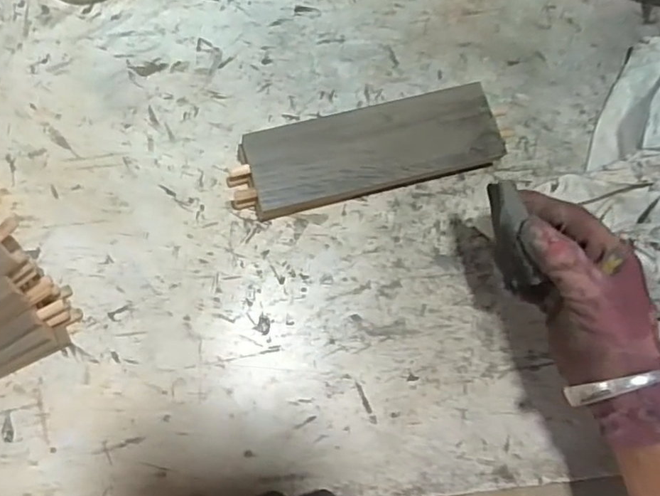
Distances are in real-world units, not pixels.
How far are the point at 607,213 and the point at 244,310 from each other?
30.6 centimetres

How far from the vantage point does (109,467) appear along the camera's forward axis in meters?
0.40

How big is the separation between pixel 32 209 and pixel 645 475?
459 millimetres

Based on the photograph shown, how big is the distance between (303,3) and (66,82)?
228 mm

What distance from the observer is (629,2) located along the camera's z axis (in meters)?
0.59

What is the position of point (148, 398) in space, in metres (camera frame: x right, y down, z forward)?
(-0.141, 0.115, 0.414)

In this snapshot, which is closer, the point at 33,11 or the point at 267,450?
the point at 267,450

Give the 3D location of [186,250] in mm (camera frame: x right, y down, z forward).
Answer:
(-120, 2, 446)

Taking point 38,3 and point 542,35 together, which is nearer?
point 38,3

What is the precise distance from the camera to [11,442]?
1.269 feet

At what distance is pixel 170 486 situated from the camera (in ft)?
1.33

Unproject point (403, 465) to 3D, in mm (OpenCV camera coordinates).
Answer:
(50, 162, 441)

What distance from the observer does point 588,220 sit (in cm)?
40.5

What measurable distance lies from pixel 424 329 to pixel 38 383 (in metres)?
0.31

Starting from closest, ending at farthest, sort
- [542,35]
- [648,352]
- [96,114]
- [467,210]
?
1. [648,352]
2. [96,114]
3. [467,210]
4. [542,35]

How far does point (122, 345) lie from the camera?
16.43 inches

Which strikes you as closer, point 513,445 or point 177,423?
point 177,423

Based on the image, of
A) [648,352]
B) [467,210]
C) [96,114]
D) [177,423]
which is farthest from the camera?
[467,210]

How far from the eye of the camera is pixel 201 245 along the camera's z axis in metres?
0.45

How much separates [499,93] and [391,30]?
11.3cm

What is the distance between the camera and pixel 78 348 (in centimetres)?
41.0

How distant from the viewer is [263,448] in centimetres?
42.2

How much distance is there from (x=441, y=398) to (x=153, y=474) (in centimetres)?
22.8
